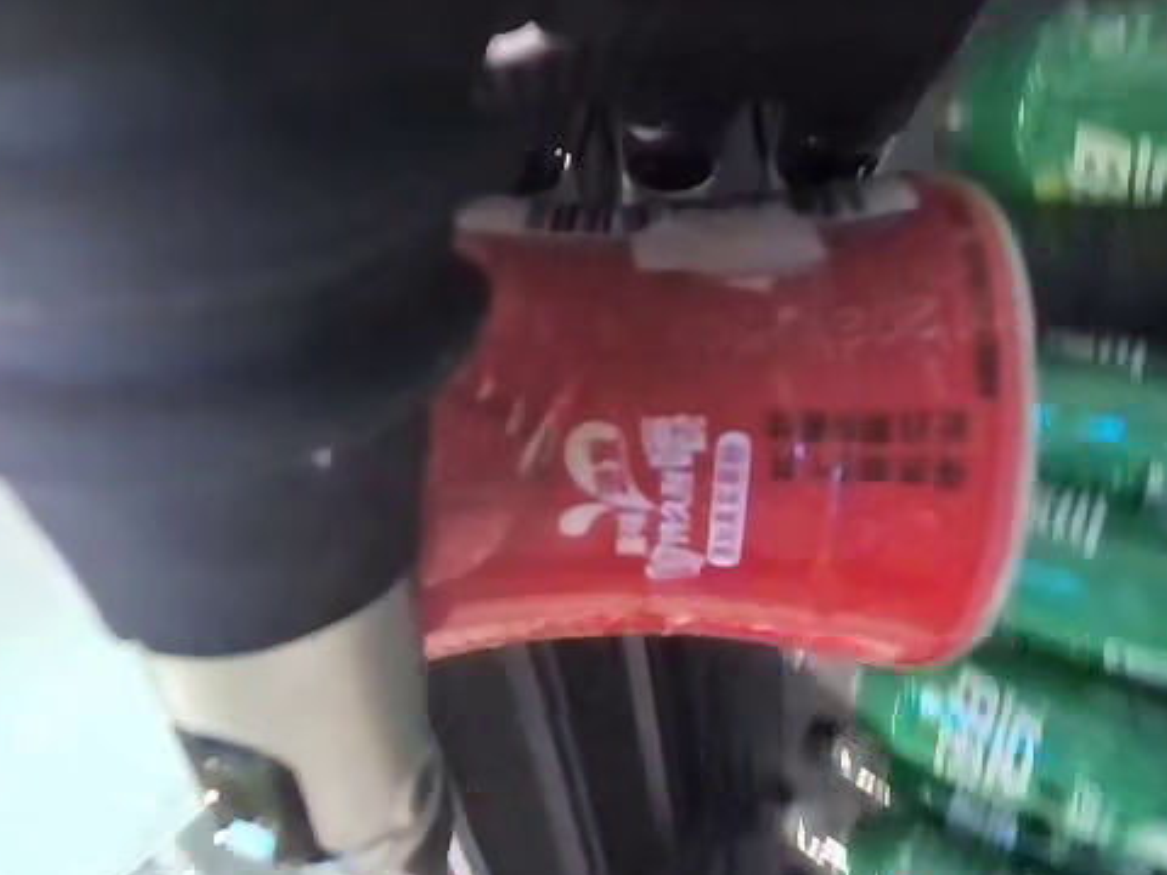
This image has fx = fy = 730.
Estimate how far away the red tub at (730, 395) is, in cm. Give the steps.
True size: about 6.2 cm
Edge pixels: (725, 634), (734, 206)
Size in the image = sqrt((734 - 725)^2 + (634 - 206)^2) = 428 px
Depth = focal length * true size / size in the image = 730 * 6.2 / 428 = 10.6 cm
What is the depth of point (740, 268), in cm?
10.2
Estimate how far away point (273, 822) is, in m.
0.084
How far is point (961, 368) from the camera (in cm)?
9.5
